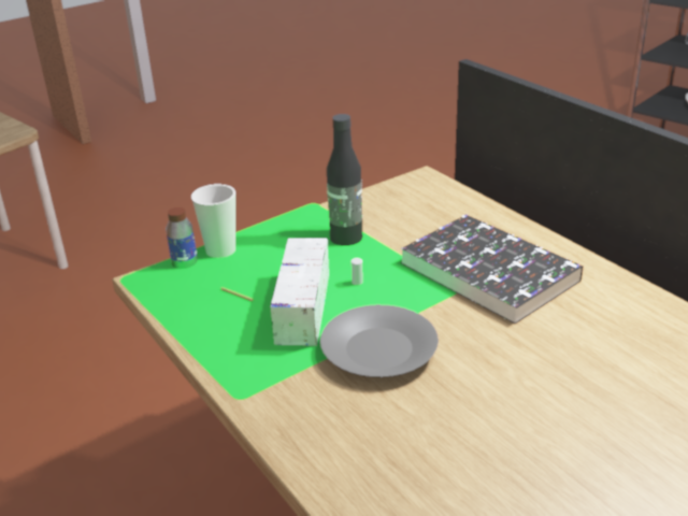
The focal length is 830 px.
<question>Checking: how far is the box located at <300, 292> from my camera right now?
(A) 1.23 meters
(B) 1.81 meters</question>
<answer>A</answer>
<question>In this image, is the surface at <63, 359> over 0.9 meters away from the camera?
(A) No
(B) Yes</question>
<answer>B</answer>
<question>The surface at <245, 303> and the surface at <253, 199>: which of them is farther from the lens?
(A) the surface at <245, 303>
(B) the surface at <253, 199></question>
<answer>B</answer>
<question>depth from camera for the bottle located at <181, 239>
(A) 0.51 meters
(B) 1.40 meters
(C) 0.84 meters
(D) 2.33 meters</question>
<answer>B</answer>
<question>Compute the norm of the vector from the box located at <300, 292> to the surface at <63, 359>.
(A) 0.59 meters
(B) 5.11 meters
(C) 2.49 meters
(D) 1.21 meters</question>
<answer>D</answer>
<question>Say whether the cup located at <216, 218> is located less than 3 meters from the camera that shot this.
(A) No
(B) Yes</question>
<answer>B</answer>
